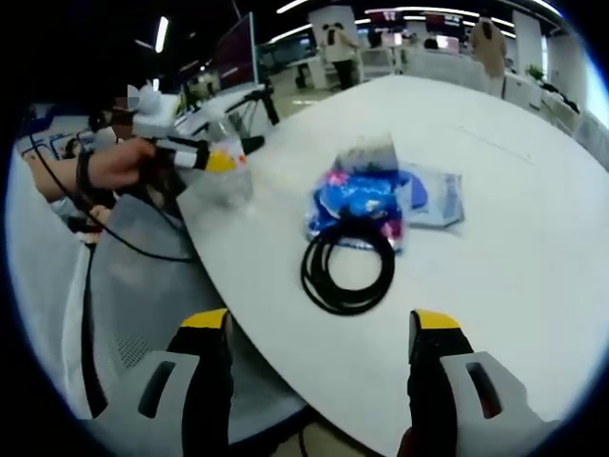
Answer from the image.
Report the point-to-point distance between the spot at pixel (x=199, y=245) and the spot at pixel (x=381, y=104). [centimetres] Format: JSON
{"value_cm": 61.5}
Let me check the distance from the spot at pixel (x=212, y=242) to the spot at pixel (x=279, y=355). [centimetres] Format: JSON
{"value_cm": 21.7}
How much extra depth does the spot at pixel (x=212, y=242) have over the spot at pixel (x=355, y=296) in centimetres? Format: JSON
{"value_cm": 11.9}
